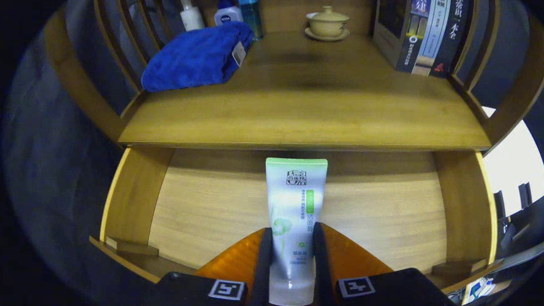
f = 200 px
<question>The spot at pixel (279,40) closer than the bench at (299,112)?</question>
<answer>no</answer>
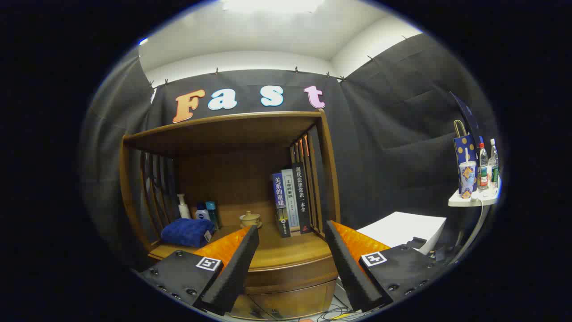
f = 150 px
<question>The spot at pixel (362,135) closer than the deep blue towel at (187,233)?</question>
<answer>no</answer>
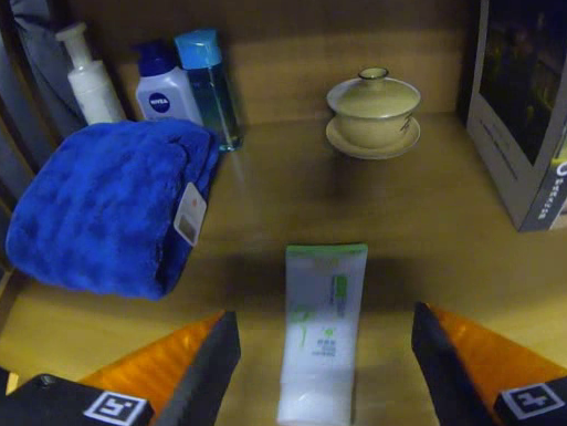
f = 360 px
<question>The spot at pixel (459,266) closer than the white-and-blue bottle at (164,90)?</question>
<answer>yes</answer>
